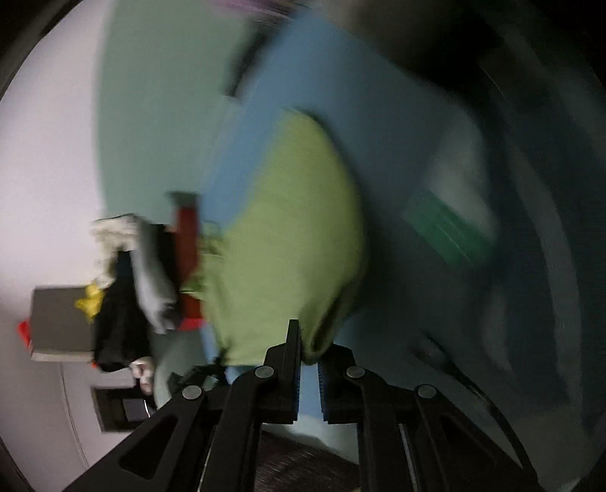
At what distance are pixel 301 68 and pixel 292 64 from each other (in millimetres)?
33

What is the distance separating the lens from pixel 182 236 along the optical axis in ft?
2.008

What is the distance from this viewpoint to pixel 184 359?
0.593 metres

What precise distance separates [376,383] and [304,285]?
14.2 centimetres

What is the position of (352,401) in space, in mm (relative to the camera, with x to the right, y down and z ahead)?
(17, 53, 66)

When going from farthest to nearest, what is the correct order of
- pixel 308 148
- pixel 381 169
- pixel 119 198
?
pixel 119 198 → pixel 308 148 → pixel 381 169

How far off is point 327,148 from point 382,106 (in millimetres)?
62

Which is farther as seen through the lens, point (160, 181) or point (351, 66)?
point (160, 181)

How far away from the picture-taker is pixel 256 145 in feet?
1.044

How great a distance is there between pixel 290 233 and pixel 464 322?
17.1 cm

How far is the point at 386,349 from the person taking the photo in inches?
5.41

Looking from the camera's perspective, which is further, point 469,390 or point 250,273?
point 250,273

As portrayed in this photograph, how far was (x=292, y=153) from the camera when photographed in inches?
8.98

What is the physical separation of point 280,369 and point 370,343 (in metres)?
0.090

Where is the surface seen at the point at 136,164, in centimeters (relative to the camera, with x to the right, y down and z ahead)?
(-42.3, -21.6, 46.0)

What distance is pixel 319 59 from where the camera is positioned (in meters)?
0.191

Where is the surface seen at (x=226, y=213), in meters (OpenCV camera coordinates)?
(-0.146, -0.064, 0.427)

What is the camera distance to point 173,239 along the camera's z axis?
0.603 m

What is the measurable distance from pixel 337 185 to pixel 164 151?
1.620 feet

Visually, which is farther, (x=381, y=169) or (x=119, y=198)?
(x=119, y=198)

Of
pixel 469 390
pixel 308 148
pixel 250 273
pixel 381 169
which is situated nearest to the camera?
pixel 469 390

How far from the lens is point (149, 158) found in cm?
46.0

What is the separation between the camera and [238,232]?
0.352 meters
